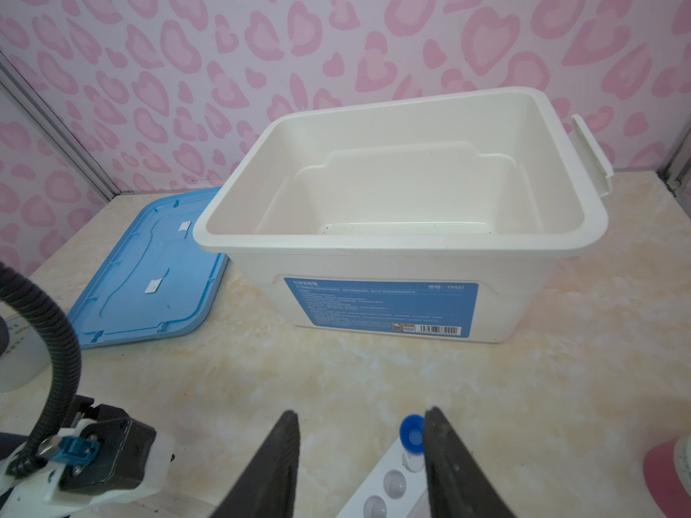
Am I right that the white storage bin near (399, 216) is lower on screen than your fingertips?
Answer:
No.
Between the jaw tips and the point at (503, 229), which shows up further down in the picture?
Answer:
The jaw tips.
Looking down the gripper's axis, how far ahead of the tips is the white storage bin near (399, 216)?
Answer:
About 376 millimeters.
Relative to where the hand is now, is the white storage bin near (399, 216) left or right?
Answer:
Right.
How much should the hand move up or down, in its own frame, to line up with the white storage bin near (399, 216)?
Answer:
62 millimeters down.
